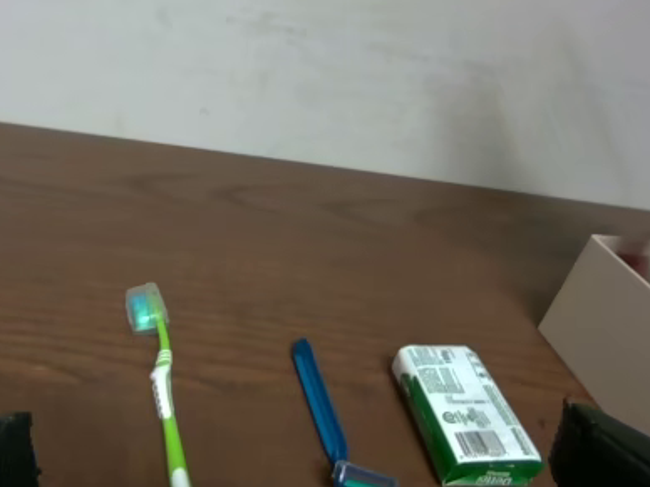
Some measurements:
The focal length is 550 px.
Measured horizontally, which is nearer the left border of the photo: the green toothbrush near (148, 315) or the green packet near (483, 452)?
The green toothbrush
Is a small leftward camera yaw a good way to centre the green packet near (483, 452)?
No
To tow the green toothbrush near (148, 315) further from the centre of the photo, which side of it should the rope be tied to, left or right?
Left
